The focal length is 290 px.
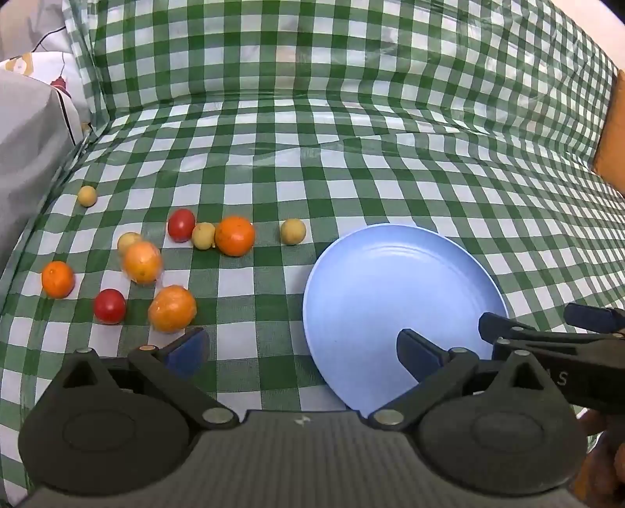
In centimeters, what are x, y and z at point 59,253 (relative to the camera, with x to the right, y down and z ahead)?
(-28.3, -0.8, 24.6)

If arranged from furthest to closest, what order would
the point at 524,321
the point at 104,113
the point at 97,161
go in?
the point at 104,113, the point at 97,161, the point at 524,321

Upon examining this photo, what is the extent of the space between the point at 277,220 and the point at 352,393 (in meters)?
0.193

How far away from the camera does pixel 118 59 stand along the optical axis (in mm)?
336

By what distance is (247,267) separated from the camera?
27.5 cm

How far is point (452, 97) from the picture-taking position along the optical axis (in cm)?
49.0

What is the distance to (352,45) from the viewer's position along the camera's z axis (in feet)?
1.339

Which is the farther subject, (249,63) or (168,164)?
(249,63)

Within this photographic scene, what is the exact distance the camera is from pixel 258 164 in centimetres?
35.3

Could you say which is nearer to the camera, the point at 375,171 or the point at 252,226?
the point at 252,226

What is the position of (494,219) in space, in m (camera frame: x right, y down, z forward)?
(0.273, -0.059, 0.352)

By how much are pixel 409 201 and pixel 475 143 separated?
25.5cm

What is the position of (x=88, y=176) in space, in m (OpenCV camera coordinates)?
(-0.301, -0.116, 0.307)

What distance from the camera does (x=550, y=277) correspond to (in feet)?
0.988

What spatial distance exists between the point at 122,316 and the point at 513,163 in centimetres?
68.3

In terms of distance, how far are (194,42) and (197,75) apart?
65mm

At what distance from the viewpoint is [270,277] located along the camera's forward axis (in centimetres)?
27.1

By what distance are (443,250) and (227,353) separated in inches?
9.20

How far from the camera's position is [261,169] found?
0.350 meters

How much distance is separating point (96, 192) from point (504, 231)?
556mm

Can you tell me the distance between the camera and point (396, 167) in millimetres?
382

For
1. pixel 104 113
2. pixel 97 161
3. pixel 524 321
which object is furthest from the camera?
pixel 104 113

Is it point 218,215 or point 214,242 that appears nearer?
point 214,242
